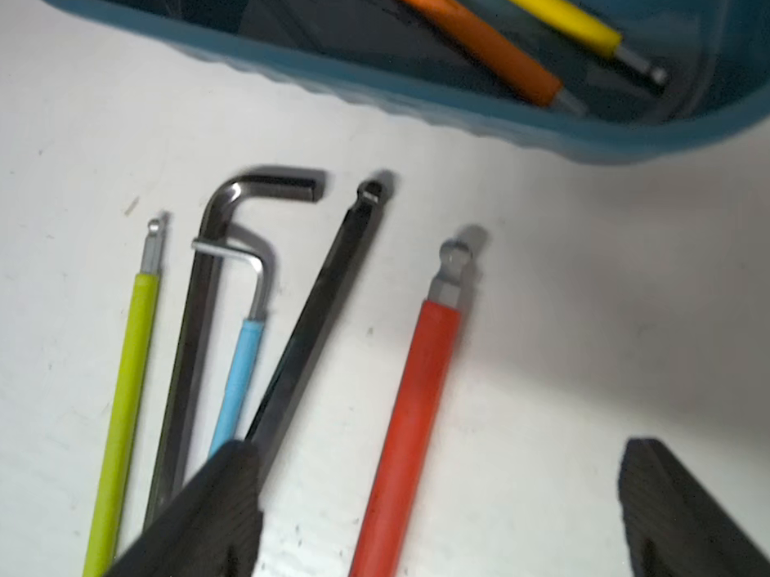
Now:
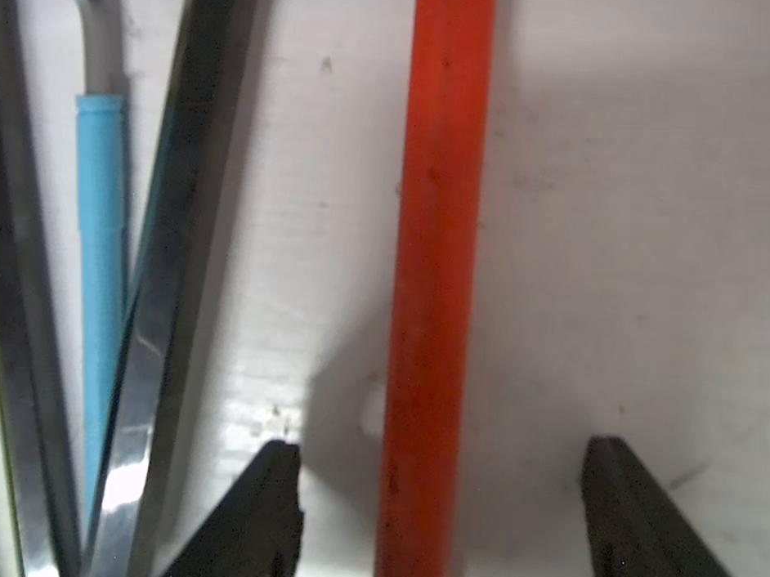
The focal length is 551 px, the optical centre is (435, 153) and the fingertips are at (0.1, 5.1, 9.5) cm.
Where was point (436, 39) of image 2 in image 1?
[423, 342]
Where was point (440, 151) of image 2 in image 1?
[416, 396]
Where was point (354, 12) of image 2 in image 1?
[390, 307]
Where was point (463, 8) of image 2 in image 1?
[438, 330]
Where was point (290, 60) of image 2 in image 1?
[353, 324]
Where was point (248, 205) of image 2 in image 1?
[313, 400]
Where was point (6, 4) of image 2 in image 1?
[221, 261]
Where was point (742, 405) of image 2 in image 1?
out of view
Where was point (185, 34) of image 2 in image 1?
[308, 308]
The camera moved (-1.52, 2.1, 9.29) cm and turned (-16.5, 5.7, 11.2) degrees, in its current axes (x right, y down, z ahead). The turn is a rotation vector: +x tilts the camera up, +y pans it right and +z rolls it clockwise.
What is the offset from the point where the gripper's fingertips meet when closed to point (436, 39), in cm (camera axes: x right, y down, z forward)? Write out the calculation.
Same point in image 1: (423, 342)
Lens distortion: small, but non-square pixels can throw off triangulation
Depth by eye: about 8.4 cm
Right of the camera = (x - centre x) * depth / focal length = (436 - 435) * 8.4 / 551 = 0.0 cm
Down from the camera = (y - centre y) * depth / focal length = (39 - 153) * 8.4 / 551 = -1.7 cm
Offset = (right, down, depth) - fingertips = (0.0, -1.7, 8.4) - (0.1, 5.1, 9.5) = (-0.1, -6.8, -1.1) cm
Between the fingers? no
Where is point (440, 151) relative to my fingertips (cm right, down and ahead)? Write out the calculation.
Same point in image 1: (416, 396)
Lens distortion: small, but non-square pixels can throw off triangulation
Depth by eye: about 8.5 cm
Right of the camera = (x - centre x) * depth / focal length = (440 - 435) * 8.5 / 551 = 0.1 cm
Down from the camera = (y - centre y) * depth / focal length = (151 - 153) * 8.5 / 551 = 0.0 cm
Offset = (right, down, depth) - fingertips = (0.1, 0.0, 8.5) - (0.1, 5.1, 9.5) = (0.0, -5.1, -1.0) cm
Between the fingers? no
